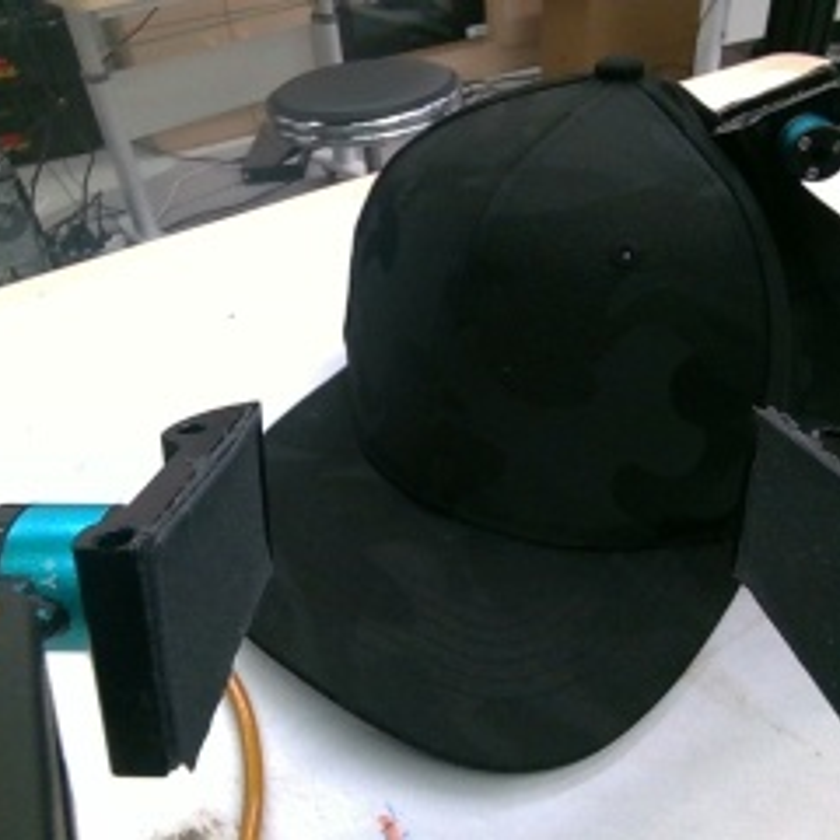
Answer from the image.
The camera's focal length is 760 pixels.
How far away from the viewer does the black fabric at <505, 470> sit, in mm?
244 mm
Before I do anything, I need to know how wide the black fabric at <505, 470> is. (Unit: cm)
18.9 cm
